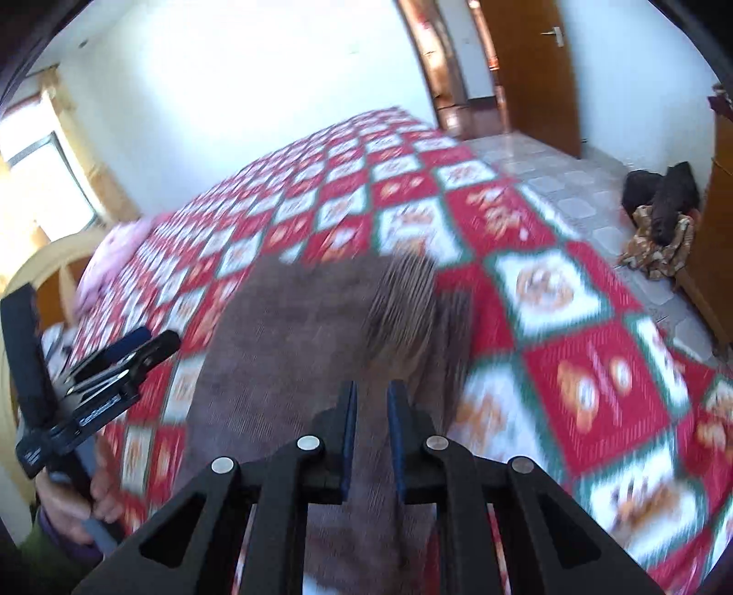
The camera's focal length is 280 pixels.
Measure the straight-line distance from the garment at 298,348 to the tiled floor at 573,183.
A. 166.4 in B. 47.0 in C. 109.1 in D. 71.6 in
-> D.
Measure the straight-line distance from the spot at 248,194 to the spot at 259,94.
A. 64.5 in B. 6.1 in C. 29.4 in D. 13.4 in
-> A.
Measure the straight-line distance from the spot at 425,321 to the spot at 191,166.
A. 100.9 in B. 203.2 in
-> A.
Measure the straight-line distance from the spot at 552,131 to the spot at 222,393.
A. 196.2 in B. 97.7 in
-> B.
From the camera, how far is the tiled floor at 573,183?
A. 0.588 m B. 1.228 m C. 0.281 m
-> B.
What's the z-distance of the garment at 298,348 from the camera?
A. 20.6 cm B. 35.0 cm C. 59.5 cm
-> A.
